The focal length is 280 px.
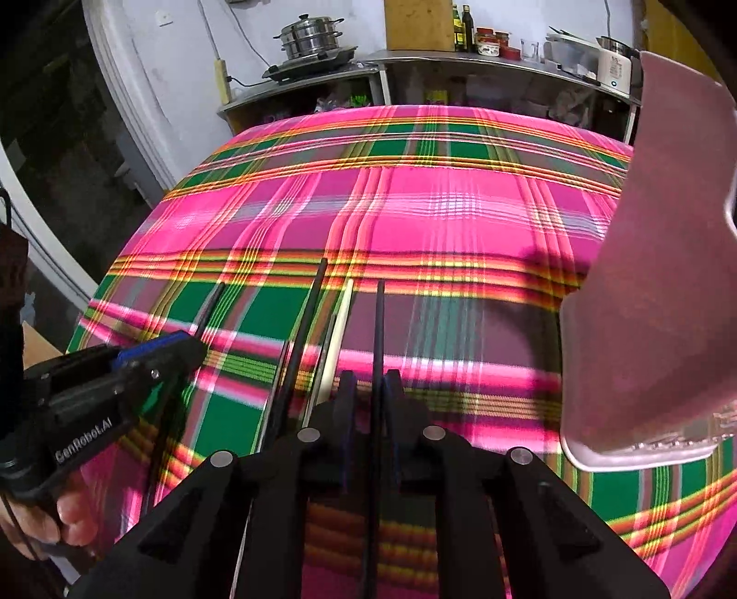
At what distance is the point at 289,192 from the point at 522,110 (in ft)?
4.378

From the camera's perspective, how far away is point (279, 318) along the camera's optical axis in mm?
160

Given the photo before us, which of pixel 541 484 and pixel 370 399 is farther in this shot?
pixel 370 399

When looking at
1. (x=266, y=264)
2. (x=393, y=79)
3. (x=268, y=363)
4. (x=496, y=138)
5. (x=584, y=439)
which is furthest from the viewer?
(x=393, y=79)

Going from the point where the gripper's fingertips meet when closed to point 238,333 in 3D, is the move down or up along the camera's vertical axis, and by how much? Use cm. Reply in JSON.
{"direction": "up", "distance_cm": 2.2}

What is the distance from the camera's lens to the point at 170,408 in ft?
0.451

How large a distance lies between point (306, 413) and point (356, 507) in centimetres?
5.0

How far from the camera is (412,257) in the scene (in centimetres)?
16.6

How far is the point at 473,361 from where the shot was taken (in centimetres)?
12.5

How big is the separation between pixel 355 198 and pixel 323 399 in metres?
0.154

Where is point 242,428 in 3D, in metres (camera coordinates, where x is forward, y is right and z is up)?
(0.126, -0.063, -0.061)

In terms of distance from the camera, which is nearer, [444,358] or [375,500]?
[375,500]

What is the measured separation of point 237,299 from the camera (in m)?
0.175

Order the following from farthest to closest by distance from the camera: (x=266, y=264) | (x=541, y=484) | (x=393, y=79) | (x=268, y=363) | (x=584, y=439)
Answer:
(x=393, y=79) → (x=266, y=264) → (x=268, y=363) → (x=584, y=439) → (x=541, y=484)

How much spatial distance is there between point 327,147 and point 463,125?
16.9 cm

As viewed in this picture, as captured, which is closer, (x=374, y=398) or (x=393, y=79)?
(x=374, y=398)

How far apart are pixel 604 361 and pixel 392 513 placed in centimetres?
10.5

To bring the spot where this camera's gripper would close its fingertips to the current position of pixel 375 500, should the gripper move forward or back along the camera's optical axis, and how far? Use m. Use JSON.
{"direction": "back", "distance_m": 0.032}

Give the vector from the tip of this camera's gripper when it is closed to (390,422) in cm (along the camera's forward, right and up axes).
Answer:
(-4.3, 0.7, 0.0)

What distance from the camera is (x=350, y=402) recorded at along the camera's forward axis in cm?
9.5

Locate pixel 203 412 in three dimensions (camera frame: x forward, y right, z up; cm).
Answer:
(13.3, -9.2, -5.8)

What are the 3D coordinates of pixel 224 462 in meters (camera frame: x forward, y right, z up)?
(0.062, -0.039, -0.042)

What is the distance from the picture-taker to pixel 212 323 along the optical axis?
16.7cm

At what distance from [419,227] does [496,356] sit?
98 millimetres

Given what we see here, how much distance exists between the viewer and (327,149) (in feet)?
0.921

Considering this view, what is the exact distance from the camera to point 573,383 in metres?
0.104

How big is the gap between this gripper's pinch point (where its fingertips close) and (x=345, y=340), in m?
0.028
